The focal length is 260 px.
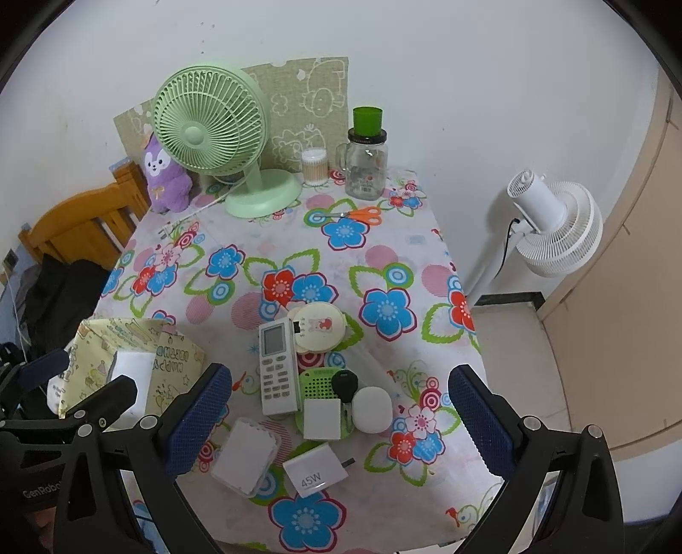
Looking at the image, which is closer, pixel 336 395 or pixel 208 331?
pixel 336 395

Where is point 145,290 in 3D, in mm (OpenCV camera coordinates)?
(-364, -2, 398)

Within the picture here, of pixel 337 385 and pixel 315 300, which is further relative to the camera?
pixel 315 300

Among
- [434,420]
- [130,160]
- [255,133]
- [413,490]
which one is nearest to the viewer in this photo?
[413,490]

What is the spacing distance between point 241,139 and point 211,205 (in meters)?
0.257

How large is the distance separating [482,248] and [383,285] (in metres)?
0.650

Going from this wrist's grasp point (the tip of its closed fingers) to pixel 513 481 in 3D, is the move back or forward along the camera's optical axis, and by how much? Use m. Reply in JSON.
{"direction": "back", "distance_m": 0.086}

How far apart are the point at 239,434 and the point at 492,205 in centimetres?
83.9

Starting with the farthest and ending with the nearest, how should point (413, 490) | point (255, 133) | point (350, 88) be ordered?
1. point (350, 88)
2. point (255, 133)
3. point (413, 490)

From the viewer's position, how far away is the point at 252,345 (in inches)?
13.20

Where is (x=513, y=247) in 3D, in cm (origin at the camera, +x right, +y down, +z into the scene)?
(48.0, -12.2, 59.9)

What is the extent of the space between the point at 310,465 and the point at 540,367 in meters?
1.279

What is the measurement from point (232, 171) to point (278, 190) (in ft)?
0.410

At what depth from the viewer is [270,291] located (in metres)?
0.387

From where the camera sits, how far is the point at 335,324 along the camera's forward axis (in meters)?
0.341

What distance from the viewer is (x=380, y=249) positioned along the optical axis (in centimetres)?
42.8

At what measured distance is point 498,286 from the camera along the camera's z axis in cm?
106.8

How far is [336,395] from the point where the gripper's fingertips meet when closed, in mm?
179

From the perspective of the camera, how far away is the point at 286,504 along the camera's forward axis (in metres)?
0.217

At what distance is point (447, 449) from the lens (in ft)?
0.813

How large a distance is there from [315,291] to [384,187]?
278mm

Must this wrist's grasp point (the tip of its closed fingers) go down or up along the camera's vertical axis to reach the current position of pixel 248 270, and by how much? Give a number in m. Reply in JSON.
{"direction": "up", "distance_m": 0.071}

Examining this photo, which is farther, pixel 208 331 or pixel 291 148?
pixel 291 148

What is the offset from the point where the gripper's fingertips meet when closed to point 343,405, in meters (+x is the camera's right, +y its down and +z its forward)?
(0.004, 0.092, 0.149)

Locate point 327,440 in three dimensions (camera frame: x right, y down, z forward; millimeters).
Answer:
(-12, 153, 241)

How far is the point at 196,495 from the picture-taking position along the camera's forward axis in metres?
0.212

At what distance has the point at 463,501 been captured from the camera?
0.673 ft
